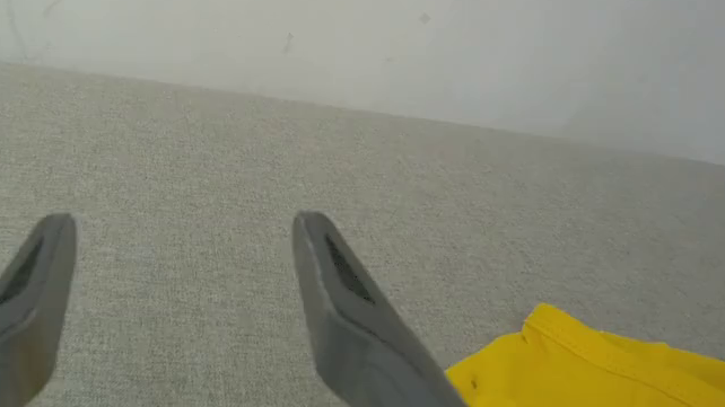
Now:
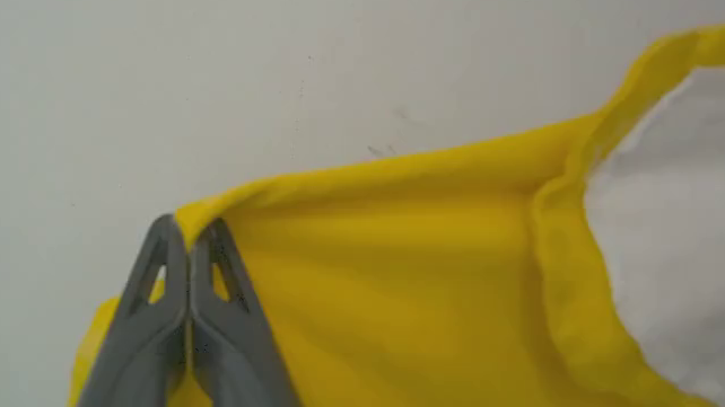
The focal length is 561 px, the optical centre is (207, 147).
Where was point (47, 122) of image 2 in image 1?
out of view
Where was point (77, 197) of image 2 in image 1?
out of view
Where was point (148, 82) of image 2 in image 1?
out of view
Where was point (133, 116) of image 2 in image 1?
out of view
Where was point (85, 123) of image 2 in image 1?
out of view
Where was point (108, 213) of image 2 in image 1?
out of view
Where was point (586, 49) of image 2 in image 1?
out of view
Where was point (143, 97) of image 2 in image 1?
out of view
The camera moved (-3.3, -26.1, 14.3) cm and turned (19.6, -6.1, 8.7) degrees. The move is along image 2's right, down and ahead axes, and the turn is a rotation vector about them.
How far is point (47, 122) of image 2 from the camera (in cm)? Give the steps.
Match in image 1: out of view, so can't triangulate
Estimated depth ≈ 29.4 cm
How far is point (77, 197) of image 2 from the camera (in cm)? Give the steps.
Match in image 1: out of view, so can't triangulate
Estimated depth ≈ 29.6 cm
